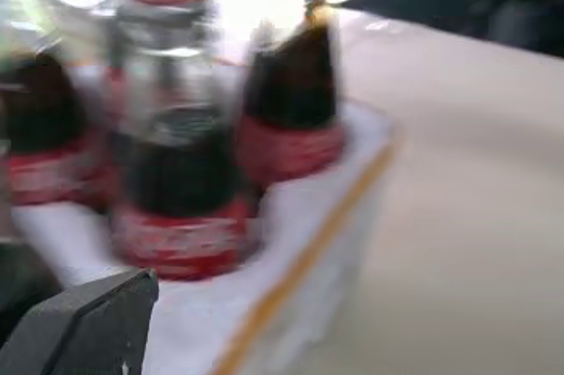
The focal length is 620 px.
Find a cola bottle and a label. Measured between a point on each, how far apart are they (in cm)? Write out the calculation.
Cola bottle: pixel (181, 209), depth ≈ 21.2 cm
Label: pixel (184, 248), depth ≈ 21.7 cm
Gap across the image ≈ 1.3 cm
Depth gap = 21.7 − 21.2 = 0.5 cm
Distance = √(gap across the image² + depth gap²) = √(1.3² + 0.5²) = 1.4 cm
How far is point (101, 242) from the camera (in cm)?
23.6
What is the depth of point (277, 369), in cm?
26.3
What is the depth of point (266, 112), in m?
0.259
